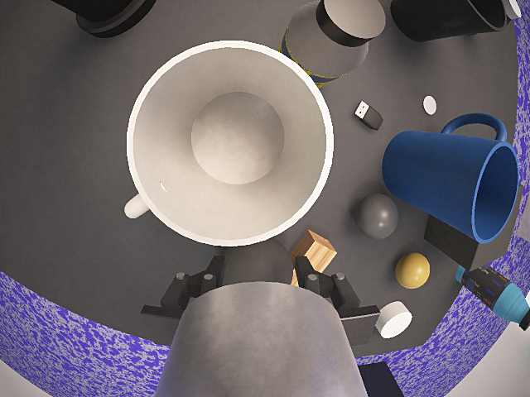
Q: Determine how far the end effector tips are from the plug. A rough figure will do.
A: About 0.15 metres.
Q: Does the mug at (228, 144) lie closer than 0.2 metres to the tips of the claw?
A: Yep.
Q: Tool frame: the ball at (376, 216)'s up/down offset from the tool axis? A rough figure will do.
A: 0.01 metres up.
